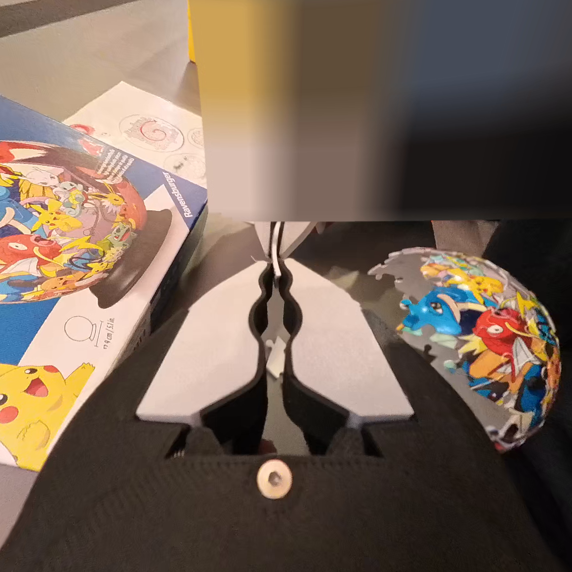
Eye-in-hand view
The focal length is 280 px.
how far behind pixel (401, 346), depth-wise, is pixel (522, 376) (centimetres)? 4.5 centimetres
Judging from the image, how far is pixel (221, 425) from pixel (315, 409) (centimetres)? 2.3 centimetres
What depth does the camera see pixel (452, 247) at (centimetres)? 46.2 centimetres
